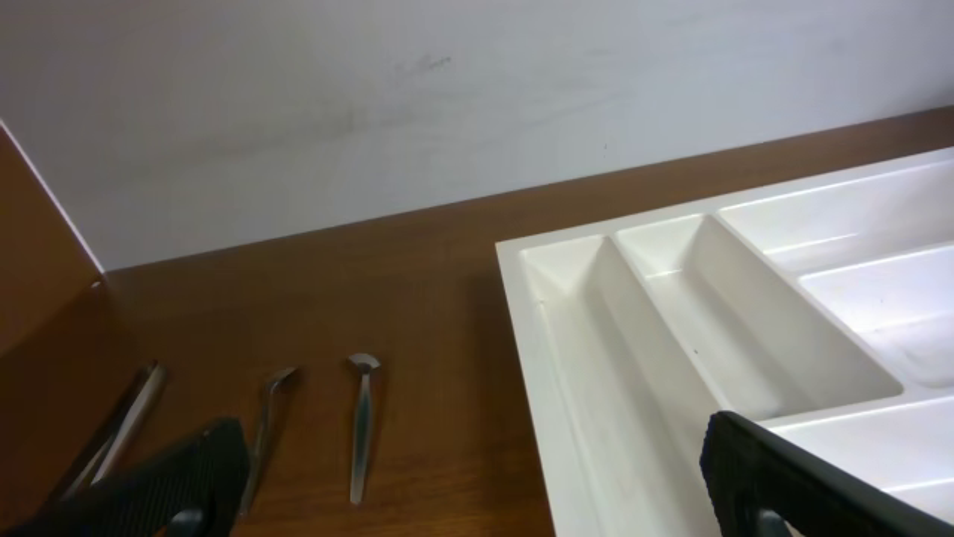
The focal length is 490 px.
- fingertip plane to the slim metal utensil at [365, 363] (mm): 245
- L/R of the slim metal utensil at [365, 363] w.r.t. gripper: left
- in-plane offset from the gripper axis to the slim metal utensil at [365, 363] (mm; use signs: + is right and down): -91, 166
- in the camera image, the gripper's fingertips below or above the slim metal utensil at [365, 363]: below
